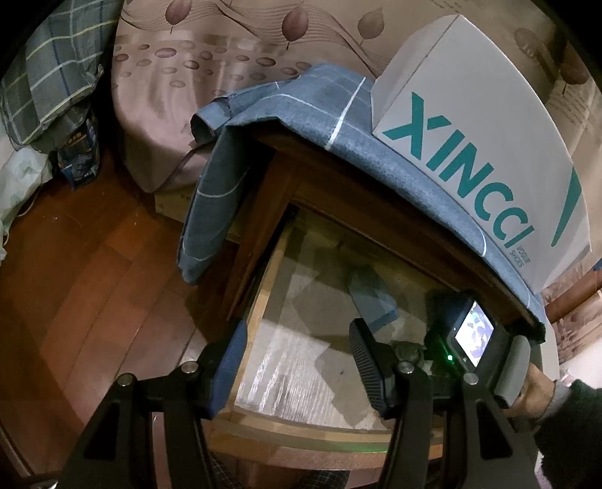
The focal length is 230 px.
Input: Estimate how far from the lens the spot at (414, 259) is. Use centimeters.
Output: 21.3 centimeters.
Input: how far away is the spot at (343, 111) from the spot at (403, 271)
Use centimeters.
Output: 33.6 centimeters.
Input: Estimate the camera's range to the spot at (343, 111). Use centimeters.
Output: 13.4 centimeters.
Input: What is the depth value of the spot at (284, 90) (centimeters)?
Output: 12.0 centimeters.
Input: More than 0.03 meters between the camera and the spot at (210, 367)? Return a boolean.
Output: True
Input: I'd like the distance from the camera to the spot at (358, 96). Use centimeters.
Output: 19.5 centimeters.
